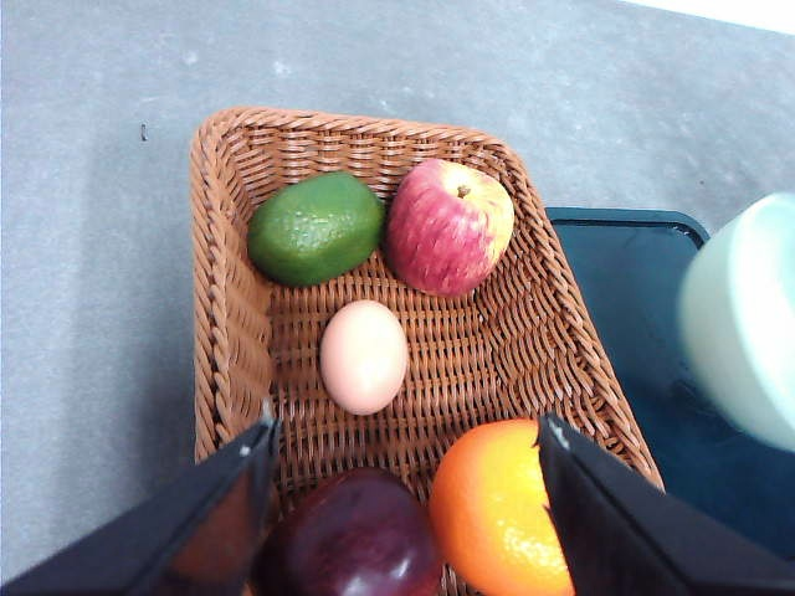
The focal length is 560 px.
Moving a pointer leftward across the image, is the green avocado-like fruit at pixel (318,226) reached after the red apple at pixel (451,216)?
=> yes
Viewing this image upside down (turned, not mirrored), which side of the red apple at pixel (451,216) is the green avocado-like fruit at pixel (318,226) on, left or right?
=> right
